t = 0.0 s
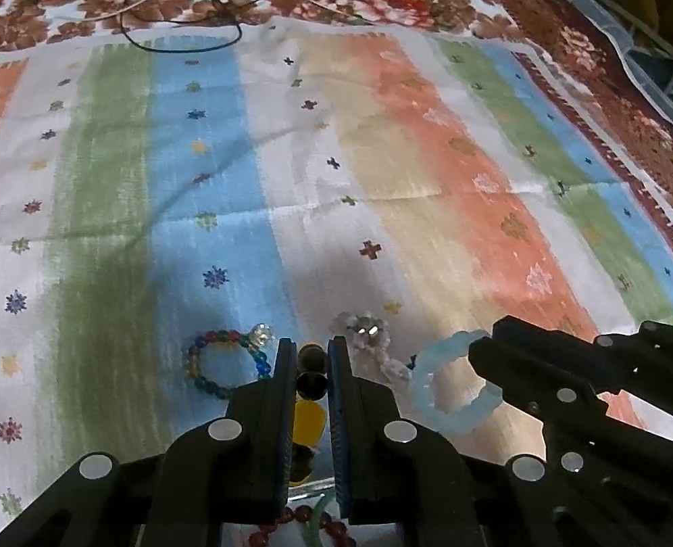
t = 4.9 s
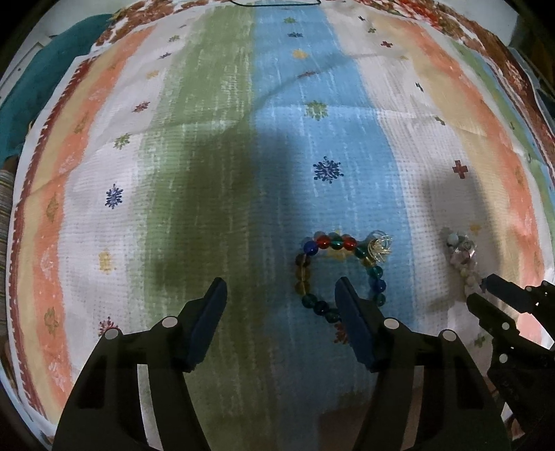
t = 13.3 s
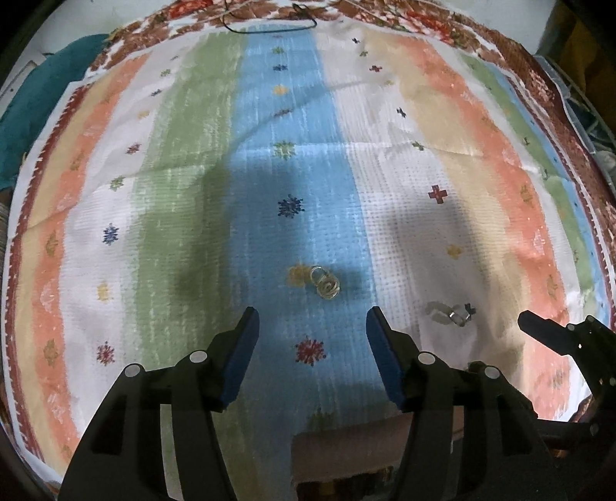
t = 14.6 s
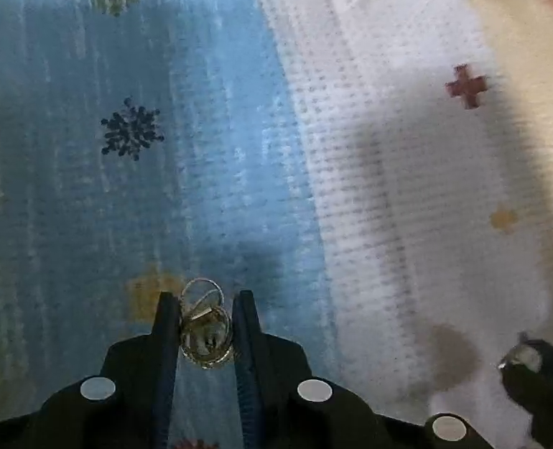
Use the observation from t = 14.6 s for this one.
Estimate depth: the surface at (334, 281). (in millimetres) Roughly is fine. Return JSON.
{"answer_mm": 151}
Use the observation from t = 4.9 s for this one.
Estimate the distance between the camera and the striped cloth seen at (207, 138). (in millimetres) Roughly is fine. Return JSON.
{"answer_mm": 159}
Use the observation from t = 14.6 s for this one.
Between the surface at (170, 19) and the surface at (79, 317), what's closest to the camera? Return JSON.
{"answer": "surface at (79, 317)"}
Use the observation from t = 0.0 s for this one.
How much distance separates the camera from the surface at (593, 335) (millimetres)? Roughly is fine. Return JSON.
{"answer_mm": 387}
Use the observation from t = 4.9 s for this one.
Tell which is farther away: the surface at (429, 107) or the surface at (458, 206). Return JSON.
{"answer": "surface at (429, 107)"}
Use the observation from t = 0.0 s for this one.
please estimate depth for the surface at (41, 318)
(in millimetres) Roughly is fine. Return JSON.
{"answer_mm": 280}
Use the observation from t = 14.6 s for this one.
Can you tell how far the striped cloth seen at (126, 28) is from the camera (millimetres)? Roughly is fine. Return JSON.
{"answer_mm": 148}
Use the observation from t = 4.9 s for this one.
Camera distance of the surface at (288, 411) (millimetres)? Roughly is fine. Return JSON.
{"answer_mm": 108}
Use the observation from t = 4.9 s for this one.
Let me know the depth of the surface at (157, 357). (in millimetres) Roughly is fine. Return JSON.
{"answer_mm": 52}
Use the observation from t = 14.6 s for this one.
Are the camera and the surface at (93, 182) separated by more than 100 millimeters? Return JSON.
{"answer": true}
